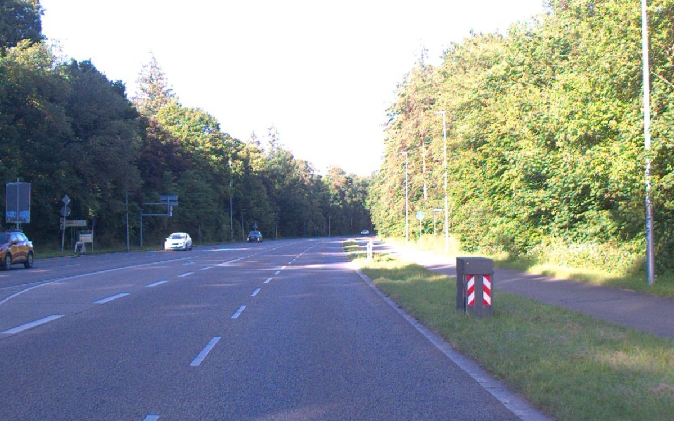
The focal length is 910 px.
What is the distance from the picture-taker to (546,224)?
37.0 metres

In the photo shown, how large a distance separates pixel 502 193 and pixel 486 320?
2777 centimetres

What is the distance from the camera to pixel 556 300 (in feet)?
67.5

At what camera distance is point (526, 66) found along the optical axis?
164 ft

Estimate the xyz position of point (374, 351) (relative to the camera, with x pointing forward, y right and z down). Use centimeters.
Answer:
(1224, 51, 181)

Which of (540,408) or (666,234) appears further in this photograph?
(666,234)

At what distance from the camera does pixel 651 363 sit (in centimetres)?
1058

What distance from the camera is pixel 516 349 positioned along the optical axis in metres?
11.5

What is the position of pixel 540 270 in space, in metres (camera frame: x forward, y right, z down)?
(31.22, 6.95, 1.96)

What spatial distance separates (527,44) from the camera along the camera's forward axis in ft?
169

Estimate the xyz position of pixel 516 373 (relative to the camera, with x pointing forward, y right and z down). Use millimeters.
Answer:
(9738, 1915, 1663)

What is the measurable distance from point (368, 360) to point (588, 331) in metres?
4.37

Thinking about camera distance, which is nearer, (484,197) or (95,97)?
(484,197)

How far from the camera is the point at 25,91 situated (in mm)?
58416

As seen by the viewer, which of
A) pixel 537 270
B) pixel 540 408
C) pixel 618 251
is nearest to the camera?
pixel 540 408

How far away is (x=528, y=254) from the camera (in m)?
36.4

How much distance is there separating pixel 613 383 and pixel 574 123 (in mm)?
15304

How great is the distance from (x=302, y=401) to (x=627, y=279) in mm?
16693

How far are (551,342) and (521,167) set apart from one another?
78.6 feet

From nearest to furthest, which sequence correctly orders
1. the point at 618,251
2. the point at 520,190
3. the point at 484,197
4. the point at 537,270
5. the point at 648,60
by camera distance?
1. the point at 648,60
2. the point at 618,251
3. the point at 537,270
4. the point at 520,190
5. the point at 484,197

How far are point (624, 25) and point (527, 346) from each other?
1474 centimetres

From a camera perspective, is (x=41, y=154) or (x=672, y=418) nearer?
(x=672, y=418)

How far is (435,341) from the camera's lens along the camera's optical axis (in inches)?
526
